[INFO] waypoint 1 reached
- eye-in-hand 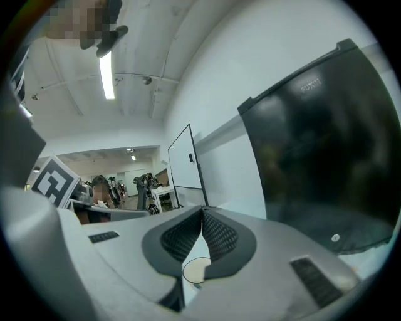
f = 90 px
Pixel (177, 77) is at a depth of 1.61 m.
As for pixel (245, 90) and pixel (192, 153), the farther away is pixel (192, 153).
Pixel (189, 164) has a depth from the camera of 1.33 m.
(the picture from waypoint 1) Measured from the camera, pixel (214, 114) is 1.03 m away.
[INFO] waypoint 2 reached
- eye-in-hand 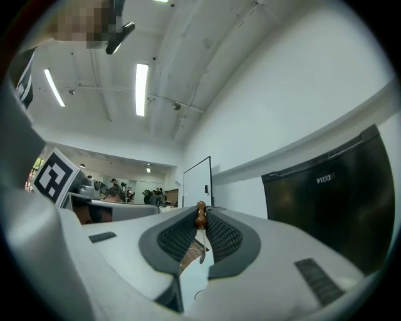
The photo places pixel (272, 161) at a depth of 0.82 m.
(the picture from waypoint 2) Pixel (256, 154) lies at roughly 0.85 m from the camera.
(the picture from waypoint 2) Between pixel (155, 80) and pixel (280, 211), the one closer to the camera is pixel (280, 211).
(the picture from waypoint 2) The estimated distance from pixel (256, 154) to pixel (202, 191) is 0.89 m.
